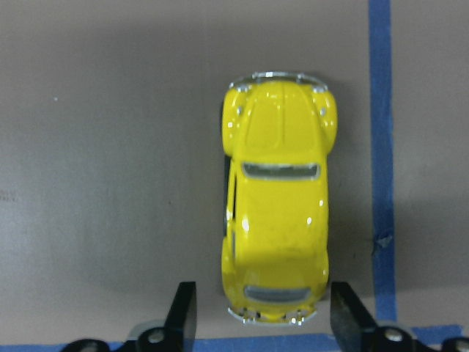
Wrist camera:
To line the gripper up with the yellow beetle car at pixel (279, 115), it should move 0.5 centimetres to the right and 8.4 centimetres up.
